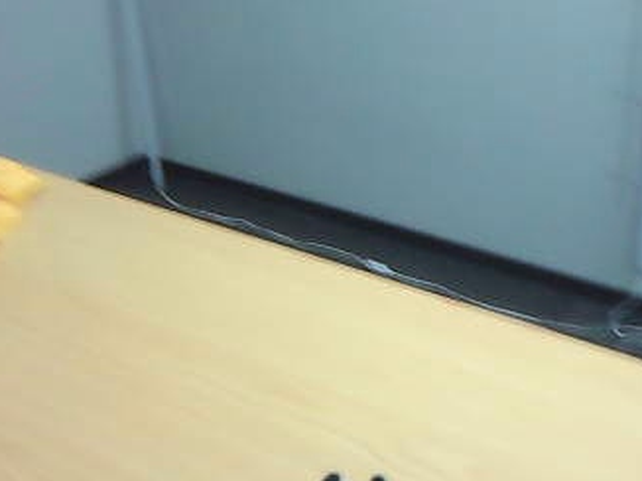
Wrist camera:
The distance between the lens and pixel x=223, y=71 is 2.67 metres.
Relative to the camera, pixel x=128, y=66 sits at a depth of 2.81 metres.
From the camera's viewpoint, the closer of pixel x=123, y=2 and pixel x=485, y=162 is pixel x=485, y=162.
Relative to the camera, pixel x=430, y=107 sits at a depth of 2.32 metres.
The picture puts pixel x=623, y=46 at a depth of 1.94 metres.
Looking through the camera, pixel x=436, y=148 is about 2.38 metres away.
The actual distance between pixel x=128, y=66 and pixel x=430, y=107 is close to 1.01 metres.
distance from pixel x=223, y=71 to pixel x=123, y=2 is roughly 0.36 metres
